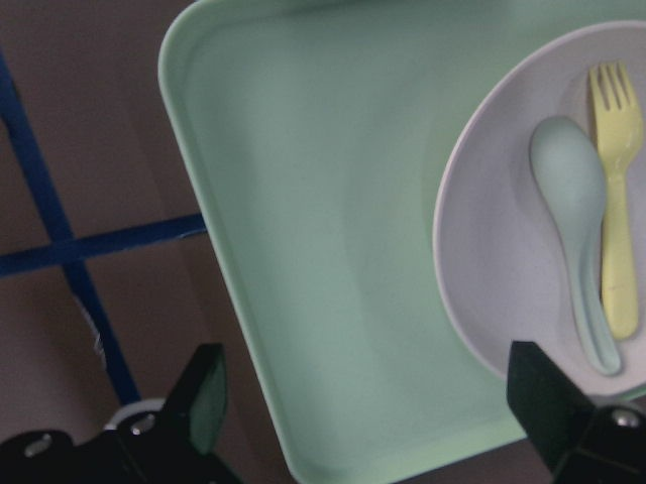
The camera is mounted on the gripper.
What's the left-right, up-down, front-back correction to get the jaws on the mint-green tray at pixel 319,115? Reply in plain English.
=> 1.9 cm left, 8.2 cm up and 7.7 cm forward from the fingertips.
What's the straight-line gap from fingertip to the fork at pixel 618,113? Tell me briefly.
=> 17.9 cm, roughly.
How much more forward travel do the fingers need to be level with the plate at pixel 499,254? Tell me briefly.
=> Roughly 9.4 cm ahead of the tips.
Forward distance along the tool axis, fingertips to the grey-green spoon? Tell me briefly.
=> 8.7 cm ahead.
Does the end effector have to travel left to line up with the plate at pixel 499,254? True or false?
=> False.
Check whether the grey-green spoon lies right of the TCP. True or false?
=> True.
In the gripper's own coordinates, how far up or down is the grey-green spoon from its approach axis? Tell me briefly.
=> 5.9 cm up relative to the gripper axis.
